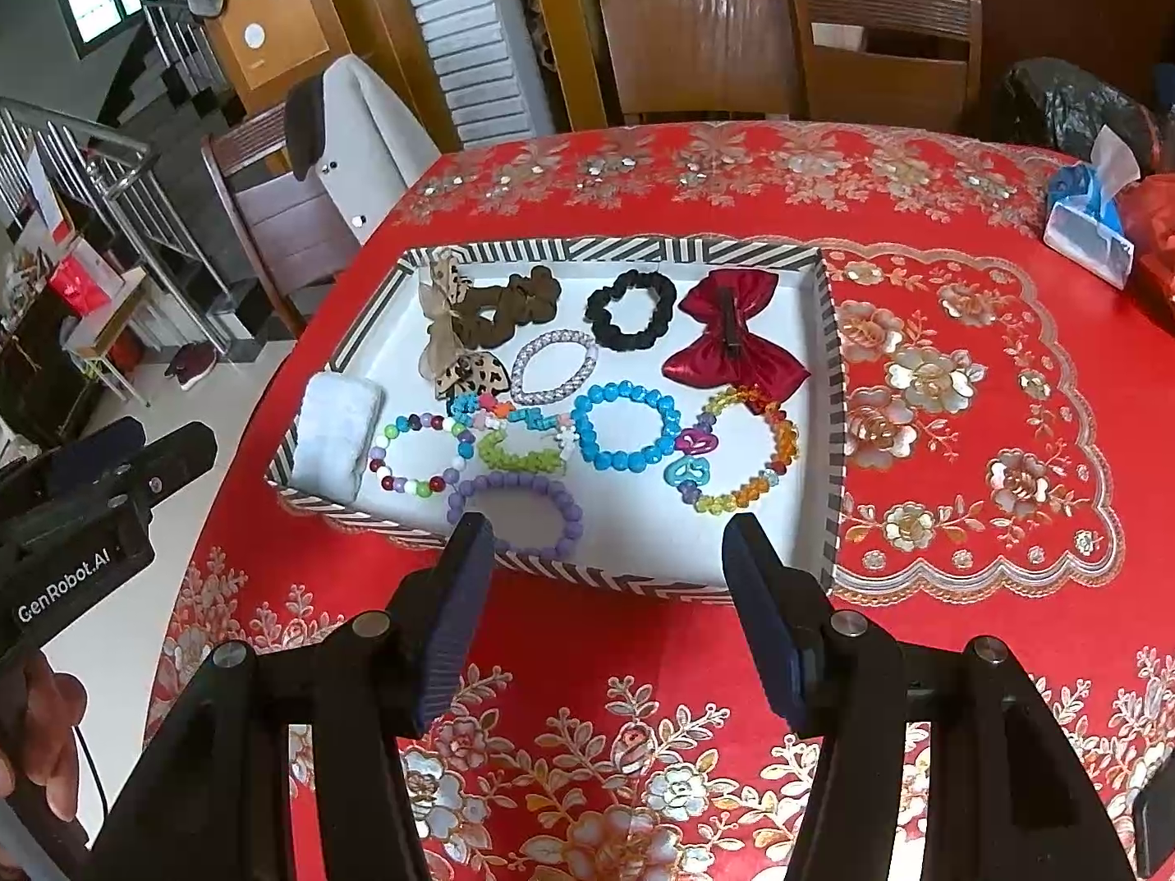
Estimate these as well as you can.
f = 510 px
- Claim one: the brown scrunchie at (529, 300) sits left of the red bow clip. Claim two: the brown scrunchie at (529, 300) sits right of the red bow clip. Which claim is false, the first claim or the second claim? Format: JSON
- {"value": "the second claim"}
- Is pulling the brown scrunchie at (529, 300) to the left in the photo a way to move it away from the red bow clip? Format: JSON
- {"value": "yes"}
